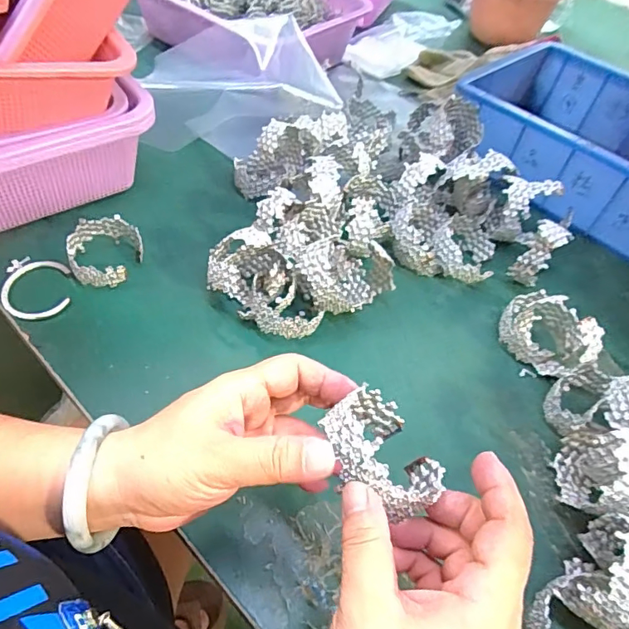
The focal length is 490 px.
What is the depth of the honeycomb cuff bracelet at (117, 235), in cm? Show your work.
Endpoints: (65, 251), (143, 251)
Actual size ~ 6.8 cm
Apparent size = 143 - 65 = 78 px
Distance = focal length * actual size / apparent size = 490 * 6.8 / 78 = 42.7 cm
